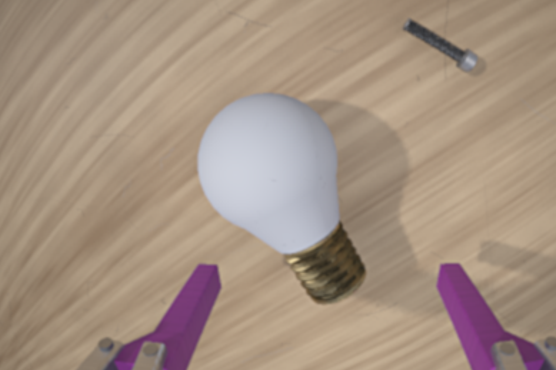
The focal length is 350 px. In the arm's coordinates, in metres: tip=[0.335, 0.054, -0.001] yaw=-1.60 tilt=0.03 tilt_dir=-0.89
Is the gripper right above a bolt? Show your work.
Bolt: at (442, 46)
Going straight down, the gripper lands at: (328, 277)
Error right in the picture ≈ 0.045 m
Error up in the picture ≈ 0.084 m
Picture right, in the arm's axes = (cos(yaw), sin(yaw)) = (cos(-1.60), sin(-1.60)) = (-0.029, -1.000)
Picture up, in the arm's axes = (-sin(yaw), cos(yaw)) = (1.000, -0.029)
Move = error right × picture right + error up × picture up = 0.045 × (-0.029, -1.000) + 0.084 × (1.000, -0.029) = (0.083, -0.047) m
Goal = tip + move = (0.335, 0.054) + (0.083, -0.047) = (0.418, 0.007) m
Length of the move = √(0.083² + (-0.047)²) = 0.095 m
Lined up (within 0.02 m)? 0.095 ≥ 0.02, so no
